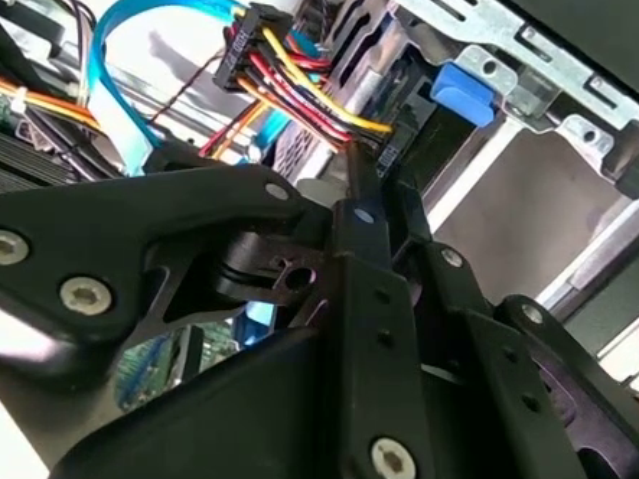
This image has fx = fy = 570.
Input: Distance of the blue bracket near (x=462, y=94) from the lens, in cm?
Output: 14.1 cm
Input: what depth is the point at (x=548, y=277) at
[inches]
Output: 6.8 in
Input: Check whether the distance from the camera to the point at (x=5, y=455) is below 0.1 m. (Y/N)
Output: Y
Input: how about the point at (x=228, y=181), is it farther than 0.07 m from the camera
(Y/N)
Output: Y
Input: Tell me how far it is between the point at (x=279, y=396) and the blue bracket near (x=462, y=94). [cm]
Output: 9.6 cm
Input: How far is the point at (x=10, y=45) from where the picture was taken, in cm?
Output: 20.2 cm
